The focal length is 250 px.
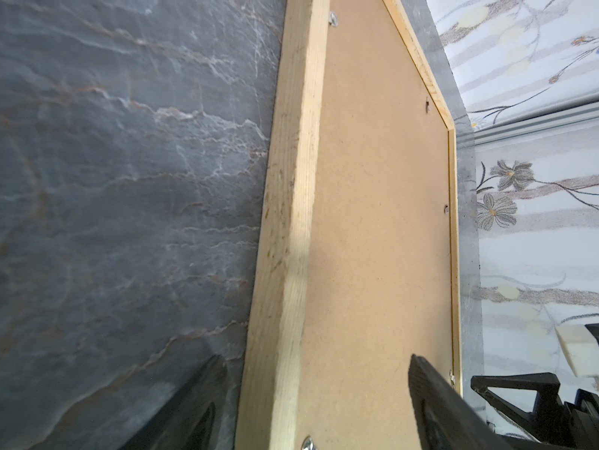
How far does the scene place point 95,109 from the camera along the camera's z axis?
0.253ft

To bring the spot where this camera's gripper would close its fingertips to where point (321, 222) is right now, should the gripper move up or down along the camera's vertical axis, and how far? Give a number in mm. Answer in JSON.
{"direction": "up", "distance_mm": 51}

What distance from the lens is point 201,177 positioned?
3.90 inches

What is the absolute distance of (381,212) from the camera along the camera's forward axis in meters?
0.191

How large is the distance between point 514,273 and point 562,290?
3.68 inches

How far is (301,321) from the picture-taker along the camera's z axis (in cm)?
10.6

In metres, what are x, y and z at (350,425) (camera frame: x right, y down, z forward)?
(0.030, 0.107, 0.142)

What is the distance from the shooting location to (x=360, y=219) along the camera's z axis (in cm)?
16.7

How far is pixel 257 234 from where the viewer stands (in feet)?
0.383

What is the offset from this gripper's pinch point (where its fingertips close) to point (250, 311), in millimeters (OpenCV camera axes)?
(-25, -15, 16)

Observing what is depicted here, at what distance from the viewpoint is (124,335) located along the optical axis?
79 millimetres

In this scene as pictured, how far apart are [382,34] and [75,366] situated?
27.6 cm

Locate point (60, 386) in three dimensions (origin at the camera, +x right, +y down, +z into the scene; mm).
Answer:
(-62, 39, 69)

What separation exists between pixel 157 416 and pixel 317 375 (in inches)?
3.13

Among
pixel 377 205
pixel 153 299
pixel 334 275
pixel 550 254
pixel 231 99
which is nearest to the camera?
pixel 153 299

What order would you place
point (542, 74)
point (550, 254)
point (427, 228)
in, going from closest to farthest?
point (427, 228)
point (542, 74)
point (550, 254)

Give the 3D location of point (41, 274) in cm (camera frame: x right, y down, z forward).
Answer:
(-6.6, 1.2, 6.8)

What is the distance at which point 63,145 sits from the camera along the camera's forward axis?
2.83 inches

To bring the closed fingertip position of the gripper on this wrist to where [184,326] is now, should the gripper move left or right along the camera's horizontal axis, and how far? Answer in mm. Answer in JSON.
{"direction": "left", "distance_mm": 45}

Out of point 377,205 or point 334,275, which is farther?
point 377,205

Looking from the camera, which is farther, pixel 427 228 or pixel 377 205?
pixel 427 228

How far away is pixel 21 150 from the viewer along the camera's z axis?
0.066 meters

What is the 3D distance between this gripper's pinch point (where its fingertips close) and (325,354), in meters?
0.042

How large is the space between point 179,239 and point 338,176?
0.094m

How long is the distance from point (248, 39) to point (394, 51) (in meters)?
0.176

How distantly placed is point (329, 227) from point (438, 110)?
0.309 metres

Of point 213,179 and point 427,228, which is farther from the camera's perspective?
point 427,228
